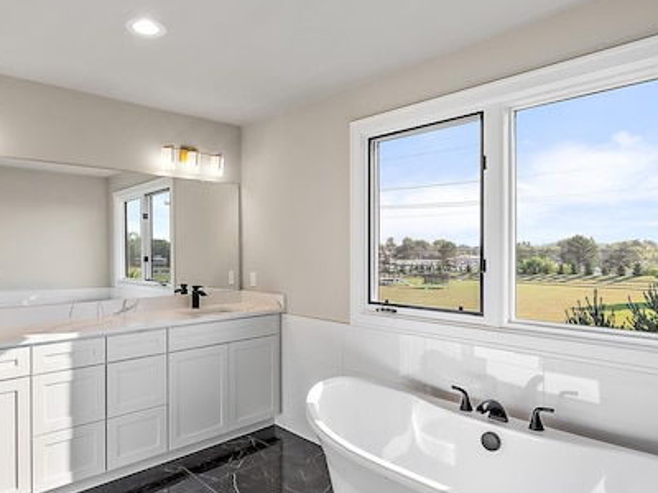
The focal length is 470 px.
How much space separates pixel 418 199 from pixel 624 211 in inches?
43.7

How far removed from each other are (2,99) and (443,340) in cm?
301

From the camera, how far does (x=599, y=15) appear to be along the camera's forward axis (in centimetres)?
227

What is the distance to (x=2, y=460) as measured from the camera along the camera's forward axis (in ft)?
7.39

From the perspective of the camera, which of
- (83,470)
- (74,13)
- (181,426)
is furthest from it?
(181,426)

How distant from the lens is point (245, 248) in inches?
158

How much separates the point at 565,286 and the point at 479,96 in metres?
1.07

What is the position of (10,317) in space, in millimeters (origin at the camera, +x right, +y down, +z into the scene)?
(-1985, 445, 2753)

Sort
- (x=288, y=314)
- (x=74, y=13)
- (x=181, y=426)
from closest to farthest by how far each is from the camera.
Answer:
(x=74, y=13) < (x=181, y=426) < (x=288, y=314)

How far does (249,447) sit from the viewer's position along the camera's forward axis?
10.7ft

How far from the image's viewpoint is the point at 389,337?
3.00 m

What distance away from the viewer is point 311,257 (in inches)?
138

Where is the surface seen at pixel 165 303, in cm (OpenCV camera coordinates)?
(-128, 44, 356)

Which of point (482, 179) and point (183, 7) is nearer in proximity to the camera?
point (183, 7)

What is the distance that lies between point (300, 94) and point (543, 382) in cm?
233

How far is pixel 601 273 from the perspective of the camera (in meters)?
2.36

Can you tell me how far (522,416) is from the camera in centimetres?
242

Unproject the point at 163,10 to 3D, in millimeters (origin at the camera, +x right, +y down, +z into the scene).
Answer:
(-772, -1093, 2150)

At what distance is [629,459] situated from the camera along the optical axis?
1.91 m

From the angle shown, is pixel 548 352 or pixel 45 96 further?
pixel 45 96

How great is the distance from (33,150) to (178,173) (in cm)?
105

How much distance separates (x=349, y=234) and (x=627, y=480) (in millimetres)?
1930

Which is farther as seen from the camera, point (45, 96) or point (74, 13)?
point (45, 96)
